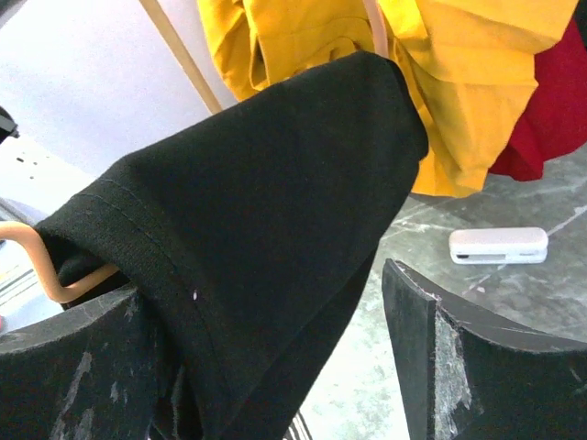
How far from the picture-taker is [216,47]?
0.624 meters

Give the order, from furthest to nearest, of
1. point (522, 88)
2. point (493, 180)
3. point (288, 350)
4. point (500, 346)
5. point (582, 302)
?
point (493, 180), point (582, 302), point (522, 88), point (288, 350), point (500, 346)

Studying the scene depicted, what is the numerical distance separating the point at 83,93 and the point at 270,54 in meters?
0.404

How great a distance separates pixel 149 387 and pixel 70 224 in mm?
50

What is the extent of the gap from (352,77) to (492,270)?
334 millimetres

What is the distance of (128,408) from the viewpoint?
9.7cm

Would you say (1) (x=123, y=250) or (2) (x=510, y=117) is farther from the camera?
(2) (x=510, y=117)

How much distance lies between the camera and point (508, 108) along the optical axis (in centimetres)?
34.7

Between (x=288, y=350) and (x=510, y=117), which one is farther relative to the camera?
(x=510, y=117)

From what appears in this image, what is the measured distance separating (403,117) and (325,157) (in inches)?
4.59

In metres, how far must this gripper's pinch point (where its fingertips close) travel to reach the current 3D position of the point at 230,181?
0.040

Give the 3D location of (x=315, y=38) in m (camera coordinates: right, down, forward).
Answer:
(0.025, -0.208, 0.451)

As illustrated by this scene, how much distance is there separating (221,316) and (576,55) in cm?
40.1

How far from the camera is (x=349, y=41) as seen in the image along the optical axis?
48.5cm

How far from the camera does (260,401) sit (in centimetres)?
15.1

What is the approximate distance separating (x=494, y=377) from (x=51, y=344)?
75mm

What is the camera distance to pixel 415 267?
51.8 cm

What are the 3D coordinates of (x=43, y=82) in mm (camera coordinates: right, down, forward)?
(-403, -223, 642)

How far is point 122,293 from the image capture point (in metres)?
0.105

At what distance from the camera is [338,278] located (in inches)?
7.73

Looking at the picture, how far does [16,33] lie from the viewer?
0.594 meters

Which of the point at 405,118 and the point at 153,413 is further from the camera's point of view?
the point at 405,118

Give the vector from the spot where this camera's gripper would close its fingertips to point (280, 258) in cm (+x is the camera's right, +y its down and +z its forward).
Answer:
(-0.3, -0.2, 1.7)

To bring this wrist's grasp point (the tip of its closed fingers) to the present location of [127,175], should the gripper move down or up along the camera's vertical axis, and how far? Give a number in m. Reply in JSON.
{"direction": "up", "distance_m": 0.032}

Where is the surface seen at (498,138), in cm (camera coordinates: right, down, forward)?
(19.3, -7.7, 36.9)

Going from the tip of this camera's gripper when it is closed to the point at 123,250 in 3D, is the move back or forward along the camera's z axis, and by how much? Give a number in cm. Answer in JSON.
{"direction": "back", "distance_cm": 3.7}

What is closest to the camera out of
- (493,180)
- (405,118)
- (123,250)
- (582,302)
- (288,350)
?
(123,250)
